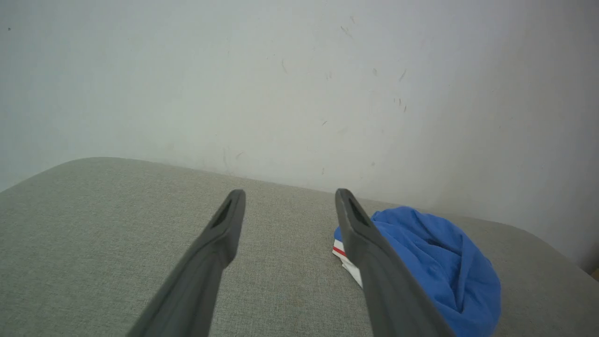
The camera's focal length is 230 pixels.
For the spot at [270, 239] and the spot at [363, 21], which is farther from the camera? the spot at [363, 21]
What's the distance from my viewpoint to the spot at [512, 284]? approx. 32.6 centimeters
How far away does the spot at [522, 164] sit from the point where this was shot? approx. 60.6 centimeters
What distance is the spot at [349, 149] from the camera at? approx. 59.3 centimeters
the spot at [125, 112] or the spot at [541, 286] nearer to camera the spot at [541, 286]
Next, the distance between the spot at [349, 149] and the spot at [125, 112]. approx. 56.1 centimeters
